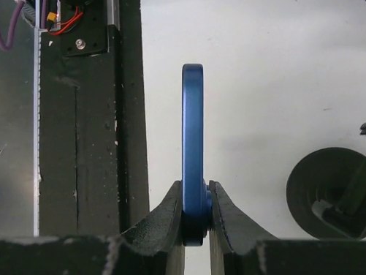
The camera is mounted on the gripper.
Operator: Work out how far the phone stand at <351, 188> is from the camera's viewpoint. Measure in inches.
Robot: 6.7 inches.
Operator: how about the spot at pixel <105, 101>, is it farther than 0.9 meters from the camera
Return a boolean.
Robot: False
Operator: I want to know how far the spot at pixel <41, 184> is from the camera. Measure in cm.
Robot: 40.8 centimeters.
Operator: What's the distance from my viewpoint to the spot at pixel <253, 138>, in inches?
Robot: 14.1 inches.
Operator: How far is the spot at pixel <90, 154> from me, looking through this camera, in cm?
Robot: 40.0 centimeters.
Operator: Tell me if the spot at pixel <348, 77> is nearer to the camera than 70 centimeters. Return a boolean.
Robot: True
